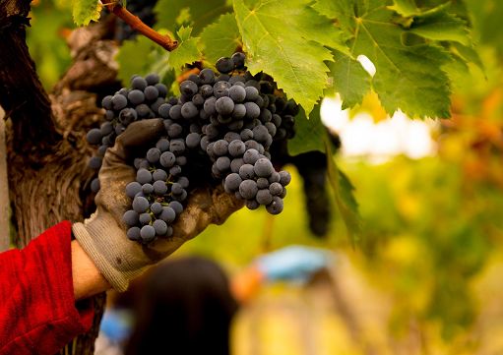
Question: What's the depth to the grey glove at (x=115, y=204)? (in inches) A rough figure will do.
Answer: 46 in

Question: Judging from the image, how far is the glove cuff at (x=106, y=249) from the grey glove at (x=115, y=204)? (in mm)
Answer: 54 mm

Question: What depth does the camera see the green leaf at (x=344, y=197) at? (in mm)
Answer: 1309 mm

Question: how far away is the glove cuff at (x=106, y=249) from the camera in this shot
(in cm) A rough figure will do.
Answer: 117 cm

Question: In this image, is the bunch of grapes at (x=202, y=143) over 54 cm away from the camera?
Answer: yes

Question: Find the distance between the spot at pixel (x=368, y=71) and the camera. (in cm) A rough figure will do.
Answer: 120 cm

